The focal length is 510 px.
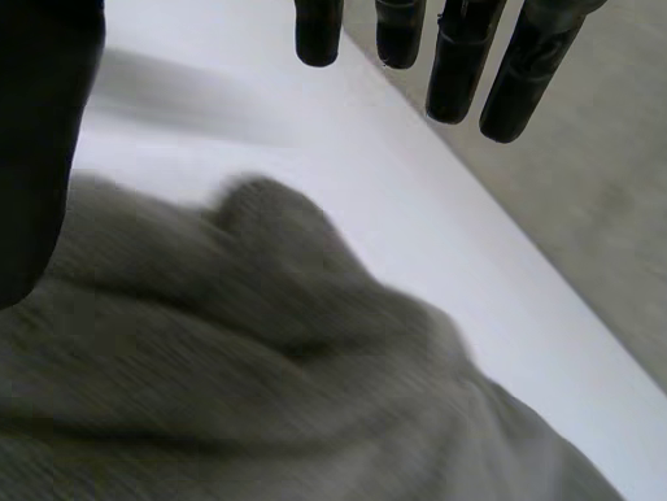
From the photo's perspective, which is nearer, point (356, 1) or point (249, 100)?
point (249, 100)

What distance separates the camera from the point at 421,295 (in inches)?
16.72

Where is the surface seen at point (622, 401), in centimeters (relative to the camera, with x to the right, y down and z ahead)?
(28.8, 15.2, 53.0)

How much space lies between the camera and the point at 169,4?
53.9 cm

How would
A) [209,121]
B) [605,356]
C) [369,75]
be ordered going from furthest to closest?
[369,75] > [605,356] > [209,121]

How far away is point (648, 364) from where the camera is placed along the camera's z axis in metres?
0.628

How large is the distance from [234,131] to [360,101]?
30.3 cm

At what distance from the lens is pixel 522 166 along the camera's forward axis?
718mm

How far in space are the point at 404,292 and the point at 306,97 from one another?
279 mm

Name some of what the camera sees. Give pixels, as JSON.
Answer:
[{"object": "towel", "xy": [277, 432]}]

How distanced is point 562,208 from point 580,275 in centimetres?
9.0

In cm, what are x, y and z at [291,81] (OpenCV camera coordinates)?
(-4.9, -19.6, 58.7)

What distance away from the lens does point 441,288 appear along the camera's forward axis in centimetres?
45.5

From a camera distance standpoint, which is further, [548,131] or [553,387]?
[548,131]

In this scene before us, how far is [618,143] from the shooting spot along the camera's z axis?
643 millimetres

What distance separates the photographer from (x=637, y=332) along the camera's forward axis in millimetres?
636

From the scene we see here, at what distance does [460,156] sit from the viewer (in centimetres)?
77.8

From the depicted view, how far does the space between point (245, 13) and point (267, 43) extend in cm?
7.3
